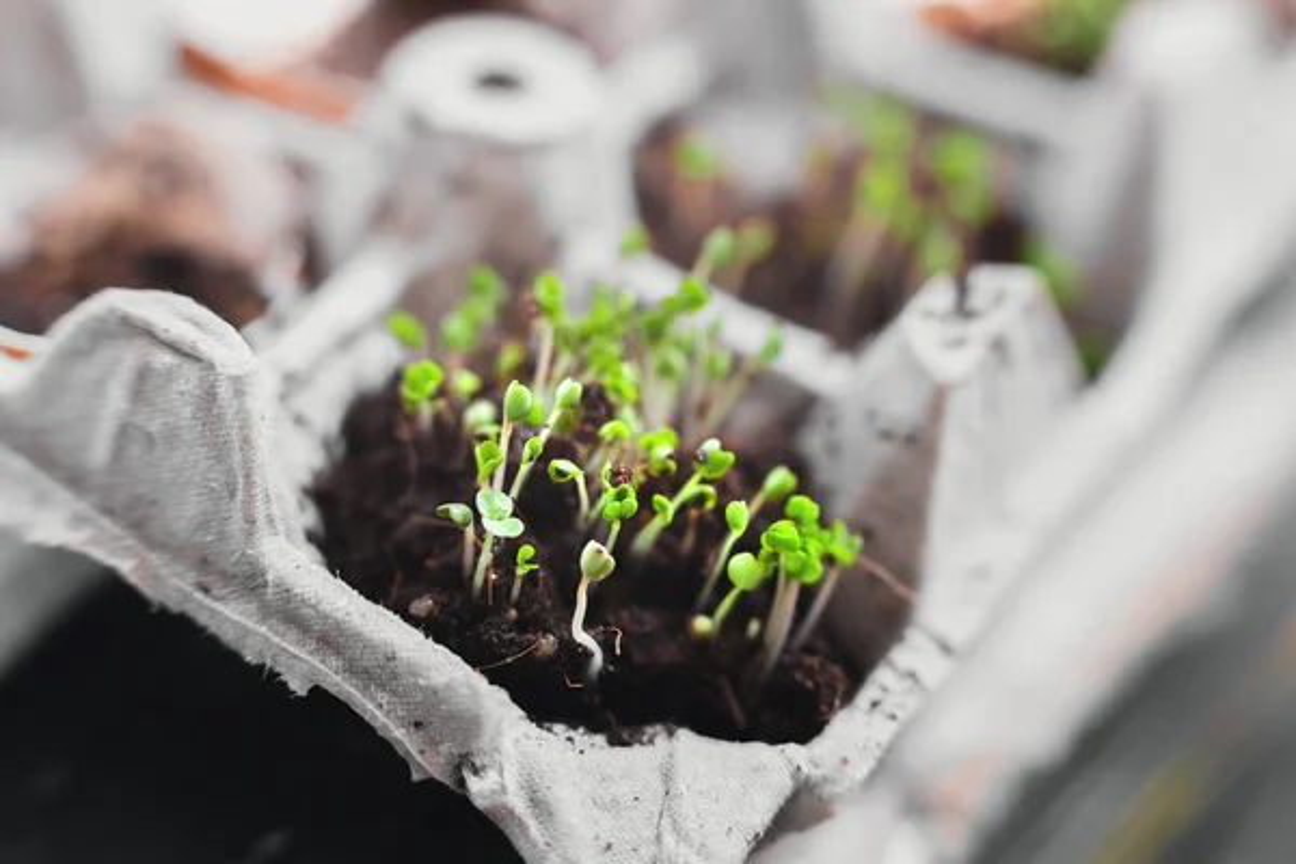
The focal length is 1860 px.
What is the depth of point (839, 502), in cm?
18.1
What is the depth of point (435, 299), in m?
0.193
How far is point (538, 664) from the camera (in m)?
0.149
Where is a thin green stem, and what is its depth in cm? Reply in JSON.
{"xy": [586, 636], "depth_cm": 14.7}
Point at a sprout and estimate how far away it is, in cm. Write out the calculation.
Pixel: (590, 575)
Endpoints: (586, 679), (595, 541)
Apparent size = √((595 - 586)² + (679 - 541)²) = 138 px
True size ≈ 1.1 cm
Distance from the camera = focal length · true size / apparent size = 1860 · 1.1 / 138 = 14.8 cm
